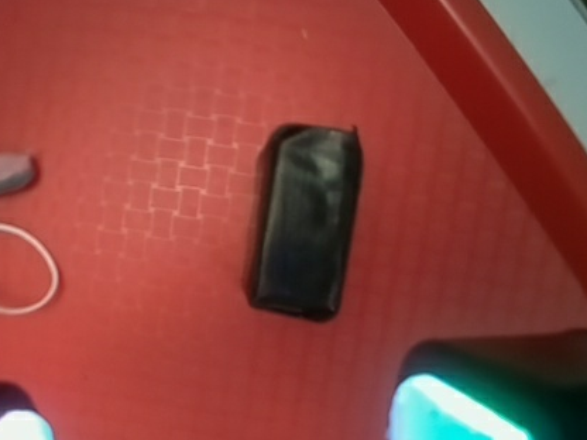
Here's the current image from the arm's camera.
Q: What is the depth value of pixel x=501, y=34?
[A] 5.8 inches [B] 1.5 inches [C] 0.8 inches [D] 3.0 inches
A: [A]
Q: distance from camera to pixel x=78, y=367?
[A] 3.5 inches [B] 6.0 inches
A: [B]
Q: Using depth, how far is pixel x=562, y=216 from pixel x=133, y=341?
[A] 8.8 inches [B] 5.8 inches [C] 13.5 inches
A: [B]
